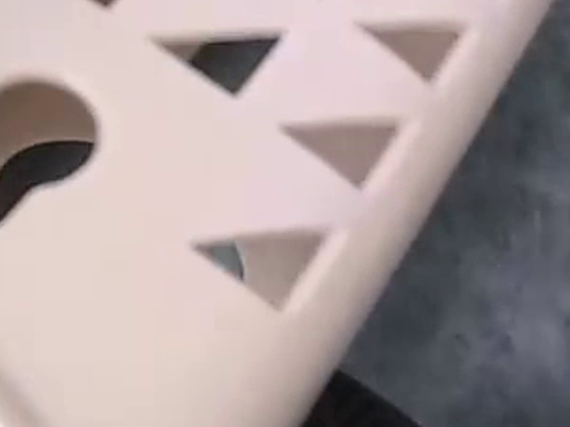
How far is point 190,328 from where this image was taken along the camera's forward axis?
0.087 meters

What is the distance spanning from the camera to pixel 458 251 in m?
0.179

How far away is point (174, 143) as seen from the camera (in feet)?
0.308

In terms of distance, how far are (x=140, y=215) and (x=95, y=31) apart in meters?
0.023

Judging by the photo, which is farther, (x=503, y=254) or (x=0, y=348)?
(x=503, y=254)

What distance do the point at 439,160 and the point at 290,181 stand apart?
0.067ft

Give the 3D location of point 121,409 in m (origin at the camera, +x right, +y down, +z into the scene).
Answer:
(-0.016, 0.019, 0.082)

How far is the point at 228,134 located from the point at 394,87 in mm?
23

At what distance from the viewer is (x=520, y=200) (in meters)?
0.184

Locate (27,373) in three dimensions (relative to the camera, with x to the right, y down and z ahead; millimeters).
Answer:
(-24, 15, 81)

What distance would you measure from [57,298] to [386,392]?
0.327 feet

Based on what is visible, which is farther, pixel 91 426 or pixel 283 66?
pixel 283 66

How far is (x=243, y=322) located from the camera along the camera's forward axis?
0.291ft

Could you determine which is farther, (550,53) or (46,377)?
(550,53)

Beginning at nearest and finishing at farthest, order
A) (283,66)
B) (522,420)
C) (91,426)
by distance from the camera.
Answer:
(91,426), (283,66), (522,420)

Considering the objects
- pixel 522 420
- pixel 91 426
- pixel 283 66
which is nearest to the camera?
pixel 91 426

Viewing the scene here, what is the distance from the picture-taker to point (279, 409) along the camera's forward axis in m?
0.088

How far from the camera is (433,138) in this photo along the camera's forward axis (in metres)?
0.105

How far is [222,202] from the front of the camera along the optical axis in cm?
9.3

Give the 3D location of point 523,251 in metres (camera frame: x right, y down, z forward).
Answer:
(0.051, 0.008, 0.181)

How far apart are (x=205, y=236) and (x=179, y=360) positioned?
1.4 centimetres

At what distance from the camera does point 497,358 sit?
175 millimetres

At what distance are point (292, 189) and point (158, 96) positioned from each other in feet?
0.059
